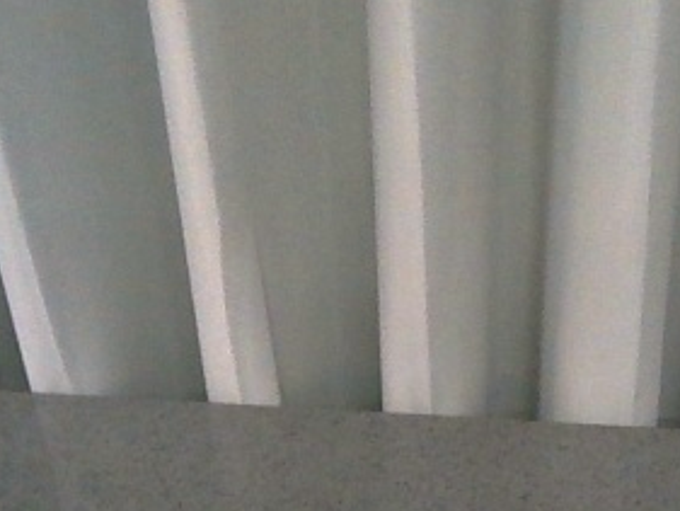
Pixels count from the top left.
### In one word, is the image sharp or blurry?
Blurry

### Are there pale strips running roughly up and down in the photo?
Yes, several pale strips run roughly up and down.

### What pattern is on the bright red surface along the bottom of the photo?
The surface along the bottom is grey rather than bright red, and it has fine dark speckles.

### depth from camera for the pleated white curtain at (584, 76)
Close to 552mm.

